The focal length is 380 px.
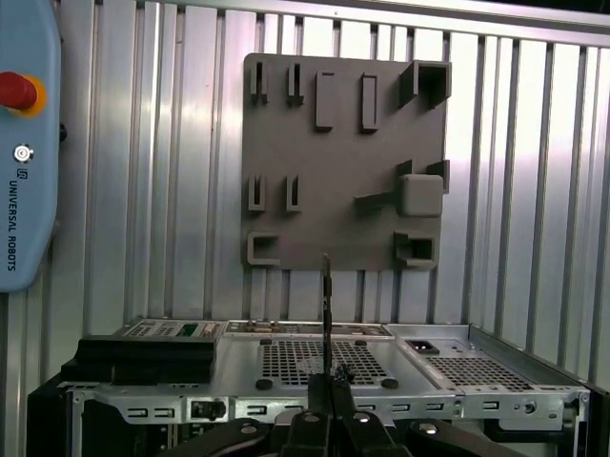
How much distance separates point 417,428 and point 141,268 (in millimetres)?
334

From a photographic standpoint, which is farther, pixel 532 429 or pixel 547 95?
pixel 547 95

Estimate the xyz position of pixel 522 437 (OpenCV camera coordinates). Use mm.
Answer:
(142, 134, 243)

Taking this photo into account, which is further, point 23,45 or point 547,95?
point 547,95

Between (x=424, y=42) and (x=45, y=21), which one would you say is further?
(x=424, y=42)

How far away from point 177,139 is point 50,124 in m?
0.107

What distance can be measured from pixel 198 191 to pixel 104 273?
0.124 meters

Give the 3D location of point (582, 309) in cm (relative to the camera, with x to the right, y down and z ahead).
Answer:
(31.3, 8.7, 42.1)

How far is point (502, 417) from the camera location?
0.784 feet

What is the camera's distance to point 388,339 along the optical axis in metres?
0.340

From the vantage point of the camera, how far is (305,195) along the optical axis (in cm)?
38.4

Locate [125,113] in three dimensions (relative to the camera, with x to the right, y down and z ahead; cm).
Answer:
(-17.7, -11.7, 36.9)

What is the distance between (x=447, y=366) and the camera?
1.048 ft

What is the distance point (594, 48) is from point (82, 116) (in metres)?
0.548

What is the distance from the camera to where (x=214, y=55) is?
1.232ft

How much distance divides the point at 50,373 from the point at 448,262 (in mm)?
423

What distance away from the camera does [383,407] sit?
229 mm

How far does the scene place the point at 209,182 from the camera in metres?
0.379

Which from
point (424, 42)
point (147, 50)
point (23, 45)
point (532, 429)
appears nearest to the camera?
point (532, 429)

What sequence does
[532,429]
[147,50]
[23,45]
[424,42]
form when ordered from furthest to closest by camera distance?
[424,42] > [147,50] > [23,45] > [532,429]

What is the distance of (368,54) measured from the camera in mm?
390

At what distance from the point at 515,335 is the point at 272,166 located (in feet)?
1.063

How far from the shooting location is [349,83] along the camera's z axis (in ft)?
1.255
